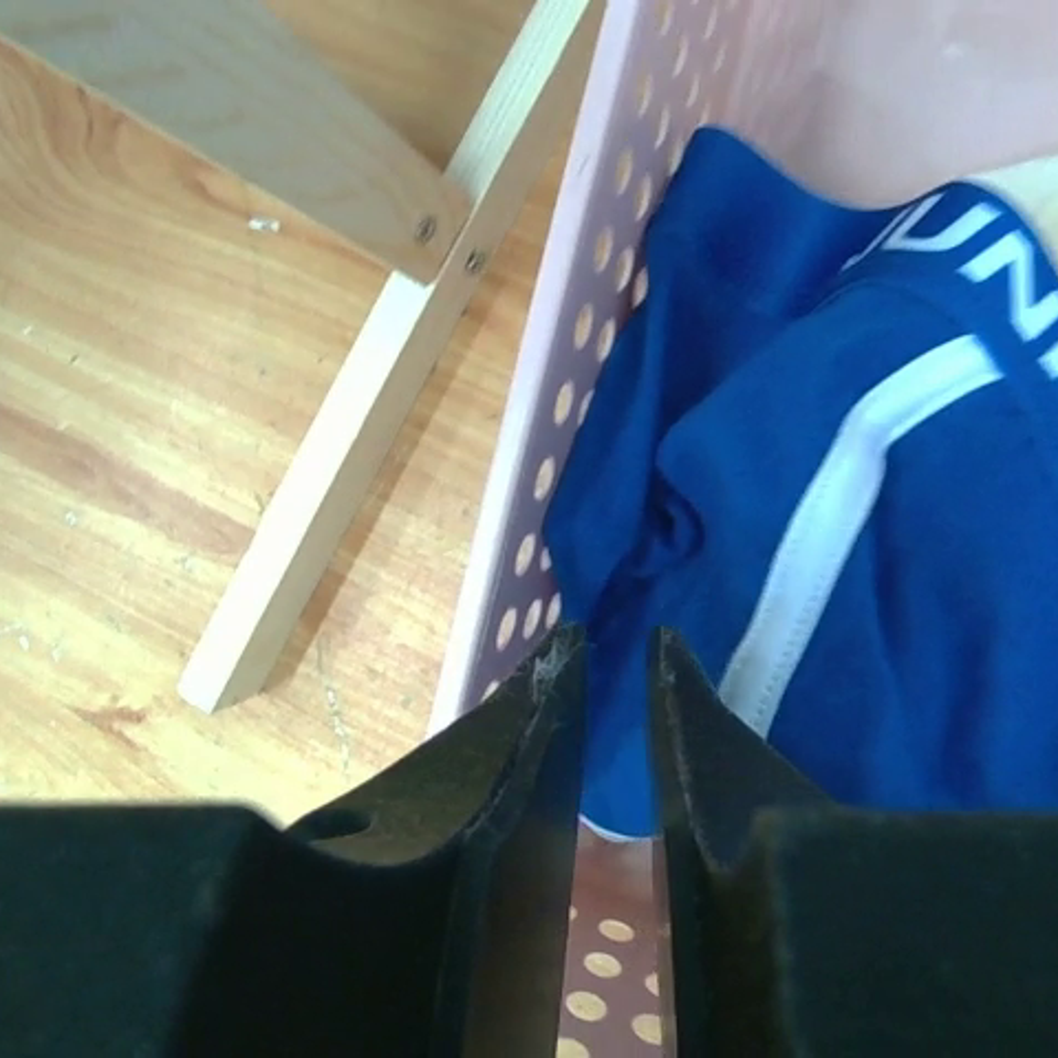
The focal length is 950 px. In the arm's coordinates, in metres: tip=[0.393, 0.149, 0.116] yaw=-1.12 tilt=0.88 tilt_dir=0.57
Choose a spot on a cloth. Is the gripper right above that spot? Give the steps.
Cloth: at (893, 486)
Spot straight below the gripper: (687, 600)
Offset right in the picture ≈ 0.043 m
Offset up in the picture ≈ 0.026 m
Picture right, in the arm's axes = (cos(yaw), sin(yaw)) = (cos(-1.12), sin(-1.12)) = (0.436, -0.900)
Picture up, in the arm's axes = (-sin(yaw), cos(yaw)) = (0.900, 0.436)
Move = offset right * picture right + offset up * picture up = 0.043 * (0.436, -0.900) + 0.026 * (0.900, 0.436) = (0.042, -0.027) m
Goal = tip + move = (0.393, 0.149) + (0.042, -0.027) = (0.435, 0.122) m
Distance to move = sqrt(0.042^2 + (-0.027)^2) = 0.050 m
Lined up (within 0.02 m)? 0.050 >= 0.02, so no
